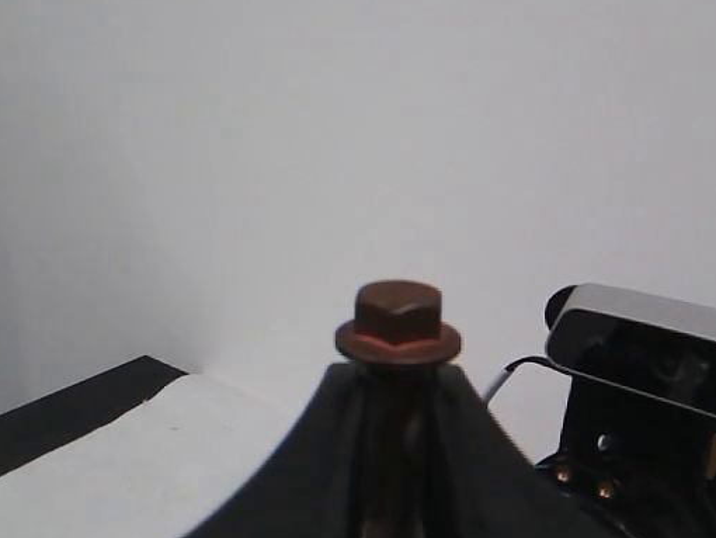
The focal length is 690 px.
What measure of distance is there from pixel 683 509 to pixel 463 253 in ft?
1.475

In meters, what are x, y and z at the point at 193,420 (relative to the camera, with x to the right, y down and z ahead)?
(-0.174, 0.159, 0.756)

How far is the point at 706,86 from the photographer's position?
52.9 cm

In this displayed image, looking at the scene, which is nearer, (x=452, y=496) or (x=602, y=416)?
(x=452, y=496)

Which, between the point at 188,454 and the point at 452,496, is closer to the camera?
the point at 452,496

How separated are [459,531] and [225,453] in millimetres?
671

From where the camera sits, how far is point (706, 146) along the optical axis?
0.542m

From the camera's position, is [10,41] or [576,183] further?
[10,41]

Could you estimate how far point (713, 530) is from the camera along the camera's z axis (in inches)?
8.82

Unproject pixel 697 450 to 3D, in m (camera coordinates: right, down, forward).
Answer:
(0.104, 0.055, 0.216)

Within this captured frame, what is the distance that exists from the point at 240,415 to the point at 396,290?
2.311 feet

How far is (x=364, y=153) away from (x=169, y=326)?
1.116 ft

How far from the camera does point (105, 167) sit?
0.817 m

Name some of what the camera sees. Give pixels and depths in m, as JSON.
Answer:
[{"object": "bolt", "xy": [399, 326], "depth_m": 0.105}]

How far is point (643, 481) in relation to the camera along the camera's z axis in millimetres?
217

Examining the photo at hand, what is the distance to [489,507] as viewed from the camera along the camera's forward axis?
7.6 centimetres

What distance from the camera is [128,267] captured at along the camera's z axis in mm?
845

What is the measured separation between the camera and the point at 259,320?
2.583 ft
